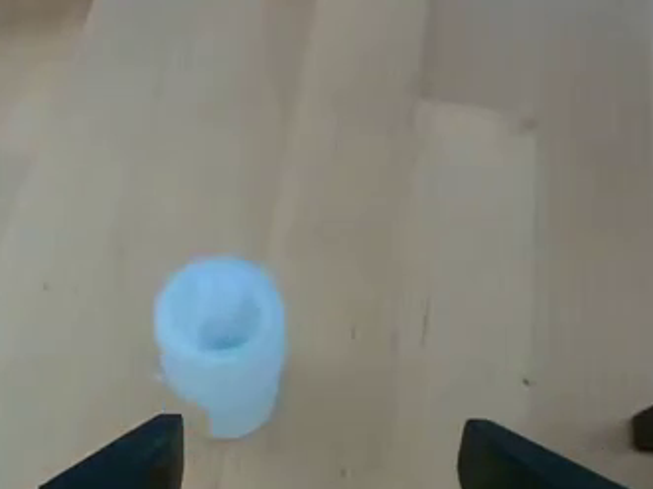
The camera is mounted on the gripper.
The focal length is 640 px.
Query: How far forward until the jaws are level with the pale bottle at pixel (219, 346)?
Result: I'd say 52 mm.
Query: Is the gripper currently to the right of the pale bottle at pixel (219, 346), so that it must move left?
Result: Yes
